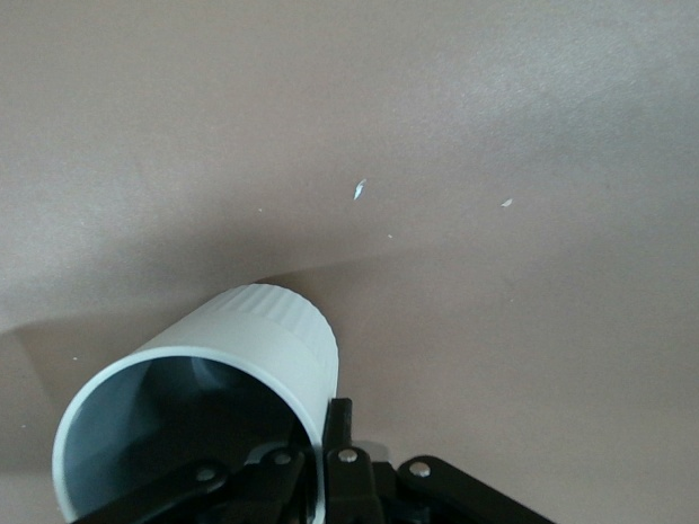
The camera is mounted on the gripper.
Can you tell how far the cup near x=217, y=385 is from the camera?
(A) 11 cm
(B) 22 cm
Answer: B
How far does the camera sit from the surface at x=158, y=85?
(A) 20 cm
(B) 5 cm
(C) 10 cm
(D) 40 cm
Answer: A
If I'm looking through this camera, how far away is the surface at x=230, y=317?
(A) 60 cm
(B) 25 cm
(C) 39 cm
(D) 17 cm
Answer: D
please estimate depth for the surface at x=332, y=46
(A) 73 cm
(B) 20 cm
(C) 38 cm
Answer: B
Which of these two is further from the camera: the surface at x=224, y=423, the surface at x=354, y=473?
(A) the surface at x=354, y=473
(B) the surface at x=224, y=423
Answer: B
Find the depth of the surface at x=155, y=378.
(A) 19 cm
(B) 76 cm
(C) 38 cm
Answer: A
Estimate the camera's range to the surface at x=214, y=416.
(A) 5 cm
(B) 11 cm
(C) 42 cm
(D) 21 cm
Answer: D
